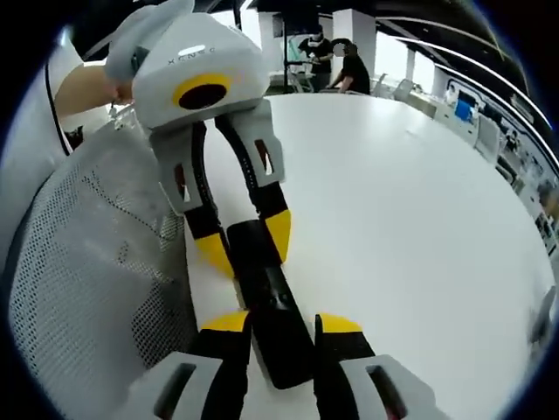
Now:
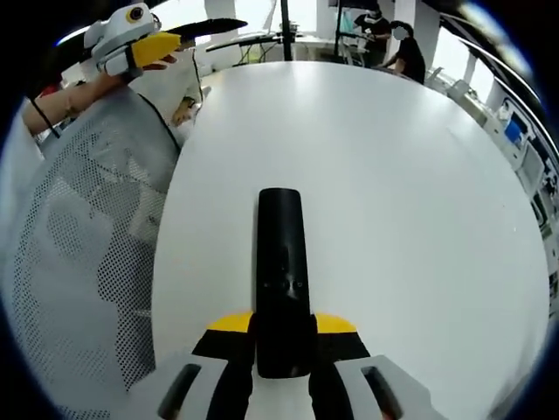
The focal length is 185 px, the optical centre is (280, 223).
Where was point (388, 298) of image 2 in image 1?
[408, 270]
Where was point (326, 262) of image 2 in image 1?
[353, 256]
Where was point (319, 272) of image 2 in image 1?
[351, 265]
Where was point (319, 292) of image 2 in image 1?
[357, 280]
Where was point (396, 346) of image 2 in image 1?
[429, 304]
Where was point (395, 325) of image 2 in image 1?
[421, 288]
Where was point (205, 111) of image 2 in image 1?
hidden
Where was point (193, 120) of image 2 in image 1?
hidden
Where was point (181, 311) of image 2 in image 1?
hidden
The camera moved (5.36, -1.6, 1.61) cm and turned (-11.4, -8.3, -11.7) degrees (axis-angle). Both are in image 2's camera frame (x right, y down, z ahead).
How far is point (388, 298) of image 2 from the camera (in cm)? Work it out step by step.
Same point in image 1: (408, 270)
Lens distortion: too large to triangulate
Estimated depth ≈ 12.7 cm
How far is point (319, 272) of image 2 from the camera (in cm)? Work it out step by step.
Same point in image 1: (351, 265)
Lens distortion: too large to triangulate
Estimated depth ≈ 14.3 cm
